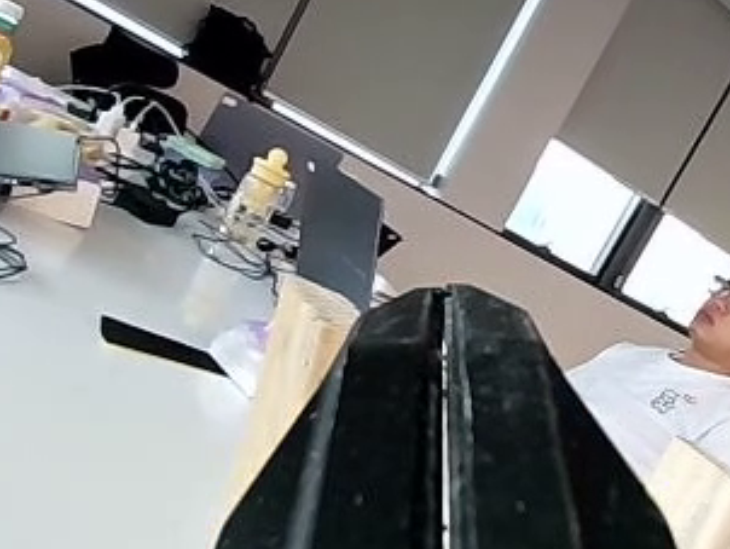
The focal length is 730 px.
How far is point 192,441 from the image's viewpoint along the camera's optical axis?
0.601m

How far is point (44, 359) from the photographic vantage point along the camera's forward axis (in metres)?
0.608

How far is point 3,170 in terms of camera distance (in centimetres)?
84.5

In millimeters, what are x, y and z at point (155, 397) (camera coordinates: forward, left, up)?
(643, 176, -105)

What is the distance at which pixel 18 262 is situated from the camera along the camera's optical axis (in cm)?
76.1

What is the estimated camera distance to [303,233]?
1236mm

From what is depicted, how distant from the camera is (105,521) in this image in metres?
0.460

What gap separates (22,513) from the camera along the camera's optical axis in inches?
16.99

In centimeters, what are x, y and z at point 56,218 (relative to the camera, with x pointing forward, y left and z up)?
(95.7, 38.5, 7.1)

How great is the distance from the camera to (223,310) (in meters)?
0.950

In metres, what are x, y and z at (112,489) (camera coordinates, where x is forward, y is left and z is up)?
(0.493, 0.162, -0.139)

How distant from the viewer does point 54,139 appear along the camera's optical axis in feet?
3.411
